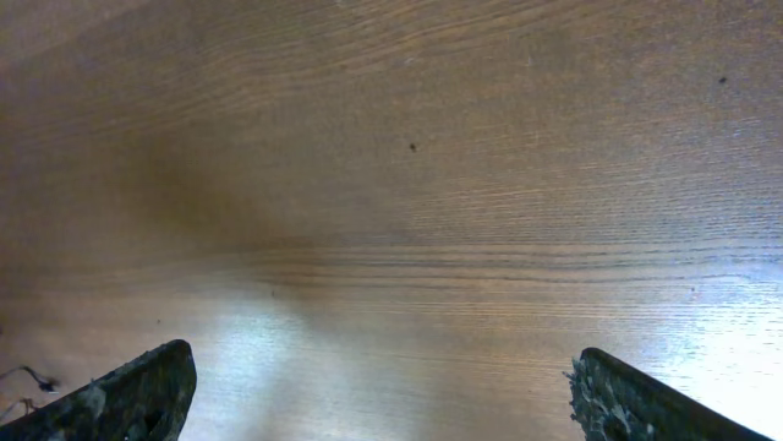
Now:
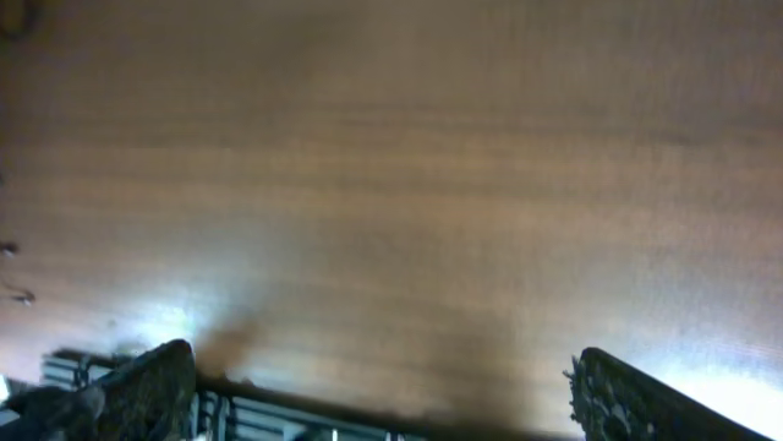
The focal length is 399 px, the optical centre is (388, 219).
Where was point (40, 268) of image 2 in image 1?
hidden
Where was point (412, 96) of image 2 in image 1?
[390, 224]
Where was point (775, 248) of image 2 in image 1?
out of view
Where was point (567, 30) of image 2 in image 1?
[611, 102]
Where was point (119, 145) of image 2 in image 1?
[84, 293]
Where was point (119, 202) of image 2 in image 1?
[111, 351]
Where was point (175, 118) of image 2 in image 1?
[124, 263]
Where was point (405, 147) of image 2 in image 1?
[397, 291]
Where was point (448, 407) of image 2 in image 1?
out of view
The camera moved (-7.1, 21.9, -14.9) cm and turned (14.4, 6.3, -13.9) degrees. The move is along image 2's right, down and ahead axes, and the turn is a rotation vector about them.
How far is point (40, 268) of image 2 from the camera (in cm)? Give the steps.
Same point in image 1: hidden, so can't triangulate
Depth by eye ≈ 62.4 cm
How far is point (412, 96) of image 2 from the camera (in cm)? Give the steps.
Same point in image 1: (390, 224)
Lens distortion: small
Without the rotation = (390, 224) rotated by (-14.4, -6.3, 13.9) degrees = (332, 321)
Disparity in y = 321 - 96 = 225 px
Pixels from centre = 321 - 219 = 102 px
Depth = (focal length * move down - pixels from centre * move ahead) / disparity = (399 * 21.9 - 102 * (-14.9)) / 225 = (8738.1 - (-1519.8)) / 225 = 10257.9 / 225 = 45.6 cm
